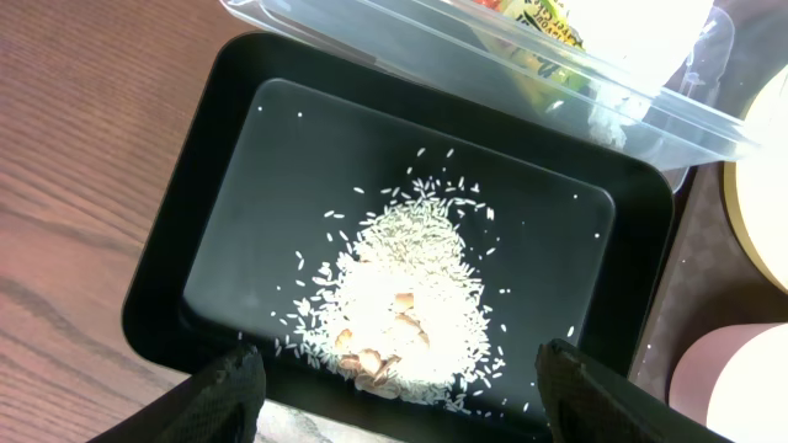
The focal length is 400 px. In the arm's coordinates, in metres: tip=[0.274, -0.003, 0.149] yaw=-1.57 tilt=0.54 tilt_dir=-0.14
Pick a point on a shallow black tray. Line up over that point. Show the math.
Shallow black tray: at (275, 164)
Going straight down, the gripper lands at: (374, 296)
Error right in the picture ≈ -0.063 m
Error up in the picture ≈ 0.082 m
Picture right, in the arm's axes = (cos(yaw), sin(yaw)) = (cos(-1.57), sin(-1.57)) = (0.001, -1.000)
Picture up, in the arm's axes = (-sin(yaw), cos(yaw)) = (1.000, 0.001)
Move = error right · picture right + error up · picture up = -0.063 · (0.001, -1.000) + 0.082 · (1.000, 0.001) = (0.082, 0.063) m
Goal = tip + move = (0.274, -0.003) + (0.082, 0.063) = (0.356, 0.060) m
Length of the move = √(0.082² + 0.063²) = 0.103 m
Already lined up (within 0.02 m)? 0.103 ≥ 0.02, so no
